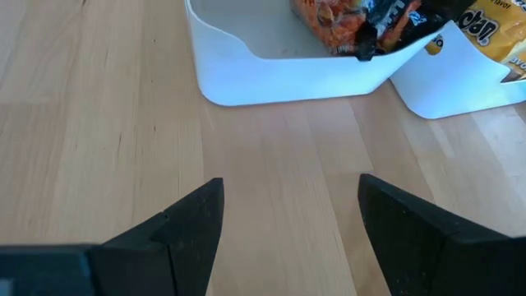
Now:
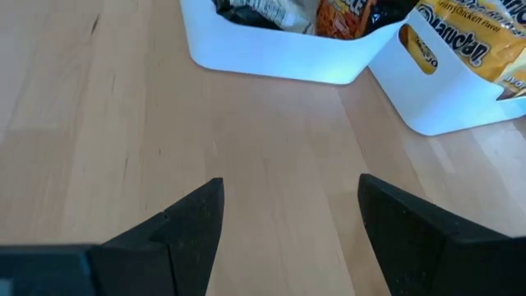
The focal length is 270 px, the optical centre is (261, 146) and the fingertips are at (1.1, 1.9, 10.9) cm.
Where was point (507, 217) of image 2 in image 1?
[505, 203]
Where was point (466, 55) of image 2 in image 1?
[473, 34]
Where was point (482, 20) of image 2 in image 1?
out of view
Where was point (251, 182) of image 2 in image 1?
[249, 176]
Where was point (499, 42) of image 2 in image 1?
[508, 20]
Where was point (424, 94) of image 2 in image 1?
[427, 79]
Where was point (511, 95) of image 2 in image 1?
[516, 78]
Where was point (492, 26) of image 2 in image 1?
[502, 3]
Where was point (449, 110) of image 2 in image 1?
[450, 94]
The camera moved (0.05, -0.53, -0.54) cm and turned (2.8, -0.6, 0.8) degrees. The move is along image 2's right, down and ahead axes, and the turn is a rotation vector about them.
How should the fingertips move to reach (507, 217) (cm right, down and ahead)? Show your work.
In image 1: (505, 203)
Lens distortion: small
Corrected for the turn = (505, 203) rotated by (-2.8, 0.6, -0.8) degrees = (514, 214)
Shift in x = 514 - 507 = 7 px, too small to triangulate
Estimated depth ≈ 23.5 cm
Right of the camera ≈ 21.7 cm
Down from the camera ≈ 6.2 cm
From the fingertips = (right, down, depth) - fingertips = (21.7, 6.2, 23.5) - (1.1, 1.9, 10.9) = (20.6, 4.3, 12.6) cm
Between the fingers? no
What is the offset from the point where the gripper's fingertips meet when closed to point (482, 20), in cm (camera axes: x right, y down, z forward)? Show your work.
In image 1: out of view, so can't triangulate
Estimated depth ≈ 20.7 cm
Right of the camera ≈ 17.2 cm
Down from the camera ≈ -9.8 cm
From the fingertips = (right, down, depth) - fingertips = (17.2, -9.8, 20.7) - (1.1, 1.9, 10.9) = (16.1, -11.7, 9.8) cm
Between the fingers? no
